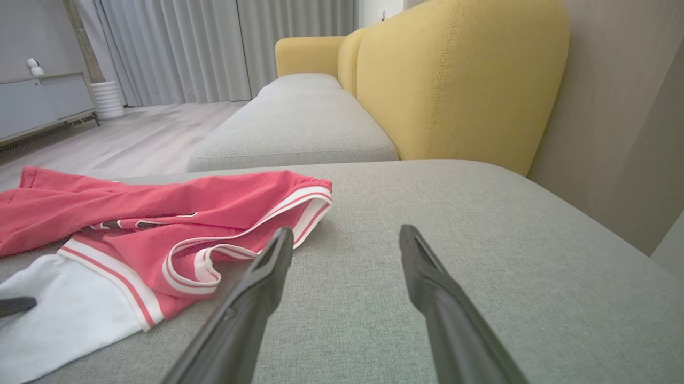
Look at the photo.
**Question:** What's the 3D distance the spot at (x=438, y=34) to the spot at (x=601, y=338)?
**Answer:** 0.575 meters

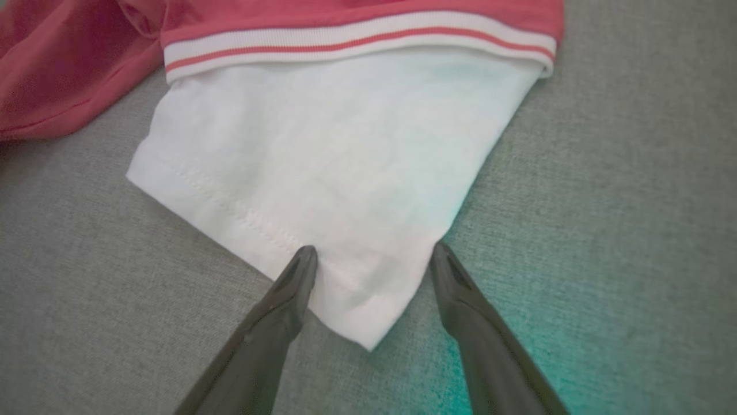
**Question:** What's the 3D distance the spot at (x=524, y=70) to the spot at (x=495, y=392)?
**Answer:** 0.111 meters

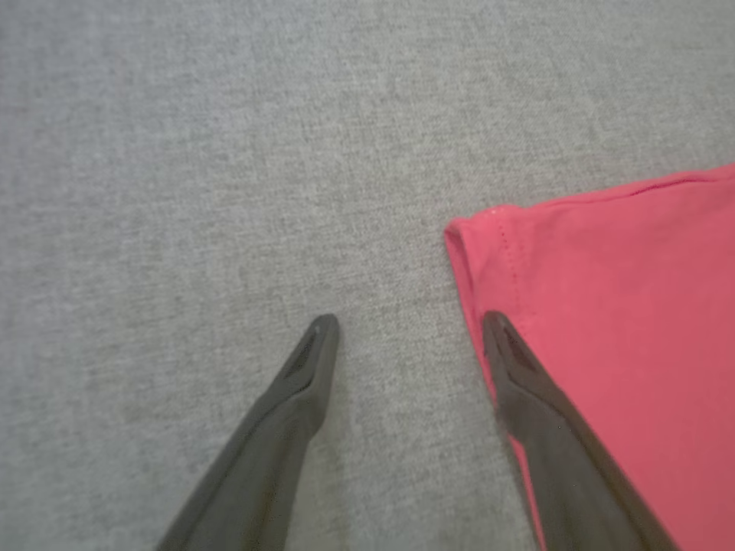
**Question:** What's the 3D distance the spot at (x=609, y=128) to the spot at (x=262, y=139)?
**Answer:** 0.113 meters

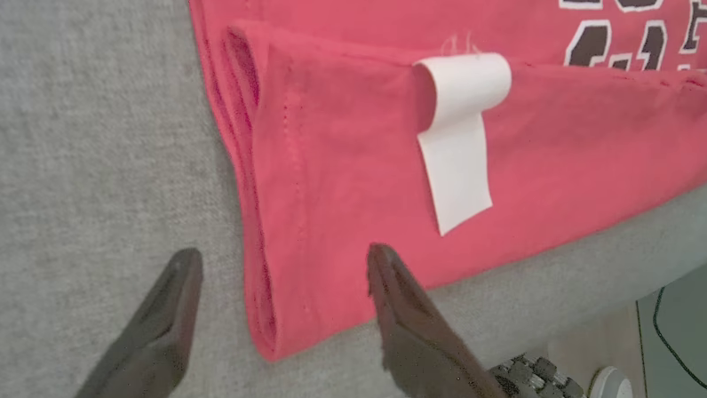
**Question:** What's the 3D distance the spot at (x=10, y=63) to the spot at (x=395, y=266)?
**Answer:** 0.093 meters

